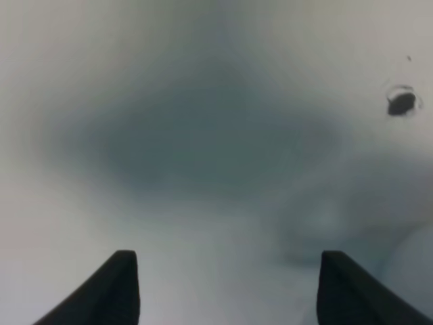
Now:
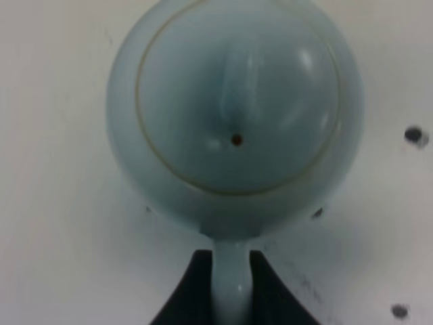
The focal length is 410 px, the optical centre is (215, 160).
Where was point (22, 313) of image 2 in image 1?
[154, 228]
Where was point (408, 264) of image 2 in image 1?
out of view
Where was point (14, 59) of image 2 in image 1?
out of view
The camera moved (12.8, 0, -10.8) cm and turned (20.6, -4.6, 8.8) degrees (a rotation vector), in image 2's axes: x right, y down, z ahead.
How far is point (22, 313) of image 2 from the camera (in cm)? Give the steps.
Same point in image 1: (154, 228)
Lens distortion: small
With the camera's turn undone = (154, 228) rotated by (-20.6, 4.6, -8.8) degrees = (206, 403)
Shift in x = 206 - 22 = 184 px
Pixels from centre = 206 - 215 = -9 px
Depth = (focal length * move right - pixels from centre * move ahead) / shift = (410 * 12.8 - (-9) * (-10.8)) / 184 = (5248 - 97.2) / 184 = 5150.8 / 184 = 28.0 cm
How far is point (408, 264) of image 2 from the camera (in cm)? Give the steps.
Same point in image 1: out of view, so can't triangulate
Depth ~ 23.3 cm
